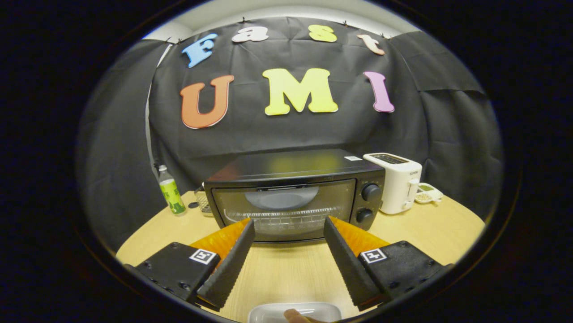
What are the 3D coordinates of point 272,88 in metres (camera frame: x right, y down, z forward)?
(-0.084, -0.431, 0.601)

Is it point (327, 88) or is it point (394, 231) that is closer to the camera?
point (394, 231)

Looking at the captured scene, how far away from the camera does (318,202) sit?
241 mm

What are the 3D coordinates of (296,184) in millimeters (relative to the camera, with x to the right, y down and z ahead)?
(10, 31, 225)

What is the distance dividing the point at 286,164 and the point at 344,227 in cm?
19.7

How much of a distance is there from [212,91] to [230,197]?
65.9 centimetres

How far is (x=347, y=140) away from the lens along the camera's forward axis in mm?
632

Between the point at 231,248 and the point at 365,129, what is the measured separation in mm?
743

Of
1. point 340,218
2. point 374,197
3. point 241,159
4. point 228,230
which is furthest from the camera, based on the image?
point 241,159

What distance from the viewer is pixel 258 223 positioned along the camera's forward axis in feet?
0.833

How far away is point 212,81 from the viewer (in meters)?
0.558

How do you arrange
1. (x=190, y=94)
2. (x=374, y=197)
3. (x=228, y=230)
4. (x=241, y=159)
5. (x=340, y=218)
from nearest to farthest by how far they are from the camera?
(x=228, y=230)
(x=374, y=197)
(x=340, y=218)
(x=241, y=159)
(x=190, y=94)

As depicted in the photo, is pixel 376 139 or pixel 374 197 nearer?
pixel 374 197

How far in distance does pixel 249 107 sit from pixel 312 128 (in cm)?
30.5

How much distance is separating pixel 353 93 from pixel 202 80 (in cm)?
80.7

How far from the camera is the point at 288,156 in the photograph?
1.204ft

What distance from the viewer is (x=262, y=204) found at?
0.207 meters

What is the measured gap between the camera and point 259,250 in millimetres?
277

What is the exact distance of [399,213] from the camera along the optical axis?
0.335m

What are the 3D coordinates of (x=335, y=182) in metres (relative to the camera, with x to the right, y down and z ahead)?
(0.074, 0.029, 0.229)

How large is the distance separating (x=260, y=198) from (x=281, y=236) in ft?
0.413

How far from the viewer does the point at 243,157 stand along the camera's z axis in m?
0.414

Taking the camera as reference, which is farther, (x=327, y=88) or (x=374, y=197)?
(x=327, y=88)
